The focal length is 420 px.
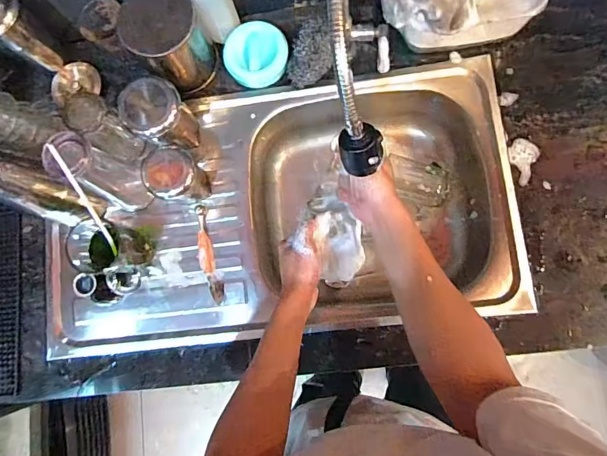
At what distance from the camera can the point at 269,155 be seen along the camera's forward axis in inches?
28.99

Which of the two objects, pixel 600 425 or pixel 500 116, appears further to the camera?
pixel 600 425

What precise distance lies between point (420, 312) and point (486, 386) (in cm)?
9.8

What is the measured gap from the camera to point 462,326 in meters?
0.44

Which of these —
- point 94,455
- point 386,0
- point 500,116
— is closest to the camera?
point 386,0

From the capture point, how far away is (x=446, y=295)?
45.5 cm

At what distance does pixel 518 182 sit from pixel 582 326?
22.7cm

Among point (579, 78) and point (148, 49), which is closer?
point (148, 49)

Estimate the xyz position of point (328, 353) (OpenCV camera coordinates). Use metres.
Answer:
(0.039, 0.191, 0.636)

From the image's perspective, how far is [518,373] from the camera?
141.5cm

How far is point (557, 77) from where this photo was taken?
25.50 inches

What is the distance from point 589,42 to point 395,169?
352 mm

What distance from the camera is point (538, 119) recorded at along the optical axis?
643 millimetres

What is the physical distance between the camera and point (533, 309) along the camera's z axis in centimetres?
60.5

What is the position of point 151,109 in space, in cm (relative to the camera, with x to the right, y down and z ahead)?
(-21.2, -16.5, 58.2)

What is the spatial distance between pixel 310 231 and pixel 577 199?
41.1 cm

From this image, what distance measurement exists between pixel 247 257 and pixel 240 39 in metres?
0.35

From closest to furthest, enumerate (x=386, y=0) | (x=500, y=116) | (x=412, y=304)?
(x=412, y=304) < (x=386, y=0) < (x=500, y=116)

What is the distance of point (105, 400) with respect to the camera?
1.43 metres

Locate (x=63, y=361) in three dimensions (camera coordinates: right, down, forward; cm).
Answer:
(-38.2, 21.2, 66.1)

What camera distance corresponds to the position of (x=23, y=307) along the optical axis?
68.1 centimetres

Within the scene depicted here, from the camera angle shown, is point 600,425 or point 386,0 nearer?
point 386,0

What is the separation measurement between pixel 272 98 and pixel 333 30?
1.048 ft
